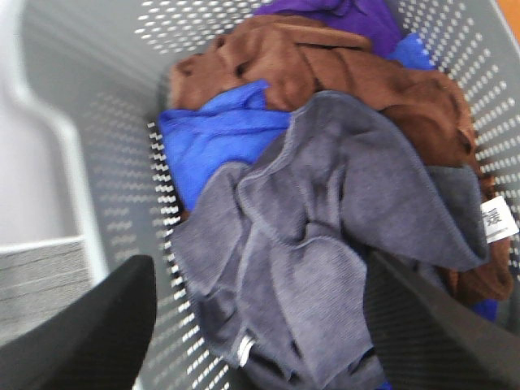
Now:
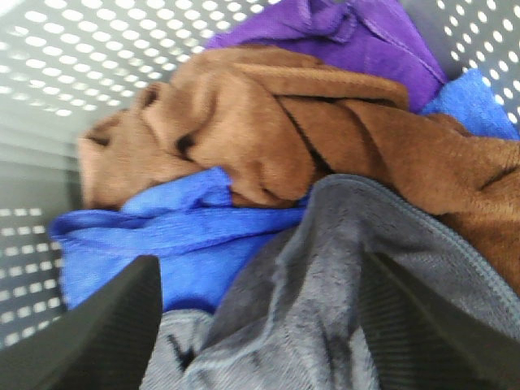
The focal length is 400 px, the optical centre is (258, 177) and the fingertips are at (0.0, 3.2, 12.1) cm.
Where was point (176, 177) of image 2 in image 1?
[235, 87]
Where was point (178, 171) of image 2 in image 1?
[236, 83]
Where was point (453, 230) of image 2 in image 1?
[387, 118]
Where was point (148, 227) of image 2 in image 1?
[217, 116]
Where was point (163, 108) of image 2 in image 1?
[229, 47]
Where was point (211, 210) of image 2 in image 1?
[253, 111]
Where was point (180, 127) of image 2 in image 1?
[239, 58]
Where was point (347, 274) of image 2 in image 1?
[328, 151]
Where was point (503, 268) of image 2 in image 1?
[410, 136]
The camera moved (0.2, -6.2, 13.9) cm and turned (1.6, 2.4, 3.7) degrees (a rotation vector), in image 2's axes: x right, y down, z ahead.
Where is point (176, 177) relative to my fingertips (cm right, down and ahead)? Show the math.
In image 1: (235, 87)
Lens distortion: small
Without the rotation = (235, 87) rotated by (-1.6, -2.4, -3.7) degrees = (213, 101)
Shift in y = 101 - 177 = -76 px
Pixels from centre = 101 - 177 = -76 px
Depth = (focal length * move down - pixels from centre * move ahead) / shift = (400 * (-6.2) - (-76) * 13.9) / (-76) = (-2480 - (-1056.4)) / (-76) = -1423.6 / (-76) = 18.7 cm
Right of the camera = (x - centre x) * depth / focal length = (176 - 258) * 18.7 / 400 = -3.8 cm
Down from the camera = (y - centre y) * depth / focal length = (177 - 177) * 18.7 / 400 = 0.0 cm
From the fingertips = (right, down, depth) - fingertips = (-3.8, 0.0, 18.7) - (0.0, 3.2, 12.1) = (-3.8, -3.2, 6.6) cm
Between the fingers? no
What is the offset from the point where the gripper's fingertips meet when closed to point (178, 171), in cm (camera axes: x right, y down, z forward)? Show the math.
In image 1: (236, 83)
Lens distortion: small
Without the rotation = (236, 83) rotated by (-1.6, -2.4, -3.7) degrees = (214, 97)
Shift in y = 97 - 171 = -74 px
Pixels from centre = 97 - 177 = -80 px
Depth = (focal length * move down - pixels from centre * move ahead) / shift = (400 * (-6.2) - (-80) * 13.9) / (-74) = (-2480 - (-1112)) / (-74) = -1368 / (-74) = 18.5 cm
Right of the camera = (x - centre x) * depth / focal length = (178 - 258) * 18.5 / 400 = -3.7 cm
Down from the camera = (y - centre y) * depth / focal length = (171 - 177) * 18.5 / 400 = -0.3 cm
From the fingertips = (right, down, depth) - fingertips = (-3.7, -0.3, 18.5) - (0.0, 3.2, 12.1) = (-3.7, -3.5, 6.4) cm
Between the fingers? no
